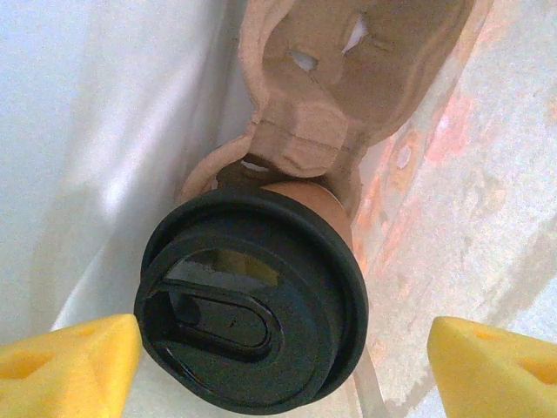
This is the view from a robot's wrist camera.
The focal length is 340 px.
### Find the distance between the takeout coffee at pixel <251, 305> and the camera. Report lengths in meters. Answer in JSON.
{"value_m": 0.108}

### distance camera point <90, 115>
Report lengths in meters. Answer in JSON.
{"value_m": 0.205}

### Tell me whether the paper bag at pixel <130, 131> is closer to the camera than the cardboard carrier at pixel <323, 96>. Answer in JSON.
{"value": false}

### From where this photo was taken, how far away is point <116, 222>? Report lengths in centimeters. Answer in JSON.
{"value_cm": 23.3}

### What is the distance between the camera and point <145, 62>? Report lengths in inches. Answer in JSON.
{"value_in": 7.6}

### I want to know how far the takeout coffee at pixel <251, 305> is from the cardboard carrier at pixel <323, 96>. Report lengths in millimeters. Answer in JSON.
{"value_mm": 102}

